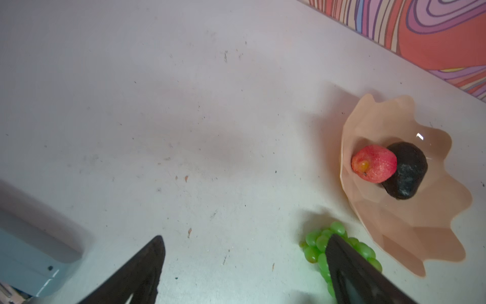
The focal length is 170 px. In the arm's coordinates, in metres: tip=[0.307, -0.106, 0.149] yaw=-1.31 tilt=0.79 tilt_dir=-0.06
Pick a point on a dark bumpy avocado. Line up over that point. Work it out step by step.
Dark bumpy avocado: pixel (402, 185)
Where the gripper would land: (210, 220)
Offset right in the image ≈ 0.288 m
Offset up in the image ≈ 0.042 m
Image right, in the arm's axes = (cos(yaw), sin(yaw)) = (cos(-1.31), sin(-1.31)) = (0.258, -0.966)
Image up, in the arm's axes = (-sin(yaw), cos(yaw)) = (0.966, 0.258)
Move = offset right · image right + offset up · image up = 0.288 · (0.258, -0.966) + 0.042 · (0.966, 0.258) = (0.115, -0.267) m
New position = tip + move = (0.307, -0.106) + (0.115, -0.267) = (0.422, -0.373) m
Distance to move = √(0.115² + (-0.267)²) = 0.291 m
Lined up already (within 0.02 m)? 0.291 ≥ 0.02, so no
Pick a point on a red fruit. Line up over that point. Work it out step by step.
Red fruit: pixel (373, 163)
Where the gripper would land: (210, 220)
Offset right in the image ≈ 0.244 m
Offset up in the image ≈ 0.074 m
Image right, in the arm's axes = (cos(yaw), sin(yaw)) = (cos(-1.31), sin(-1.31)) = (0.258, -0.966)
Image up, in the arm's axes = (-sin(yaw), cos(yaw)) = (0.966, 0.258)
Move = offset right · image right + offset up · image up = 0.244 · (0.258, -0.966) + 0.074 · (0.966, 0.258) = (0.134, -0.217) m
New position = tip + move = (0.307, -0.106) + (0.134, -0.217) = (0.441, -0.323) m
Distance to move = √(0.134² + (-0.217)²) = 0.255 m
Lined up already (within 0.02 m)? 0.255 ≥ 0.02, so no
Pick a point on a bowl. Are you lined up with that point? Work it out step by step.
Bowl: pixel (407, 226)
Where the gripper would land: (210, 220)
Offset right in the image ≈ 0.320 m
Offset up in the image ≈ -0.018 m
Image right, in the arm's axes = (cos(yaw), sin(yaw)) = (cos(-1.31), sin(-1.31)) = (0.258, -0.966)
Image up, in the arm's axes = (-sin(yaw), cos(yaw)) = (0.966, 0.258)
Move = offset right · image right + offset up · image up = 0.320 · (0.258, -0.966) + (-0.018) · (0.966, 0.258) = (0.065, -0.314) m
New position = tip + move = (0.307, -0.106) + (0.065, -0.314) = (0.372, -0.420) m
Distance to move = √(0.065² + (-0.314)²) = 0.321 m
Lined up (within 0.02 m)? 0.321 ≥ 0.02, so no
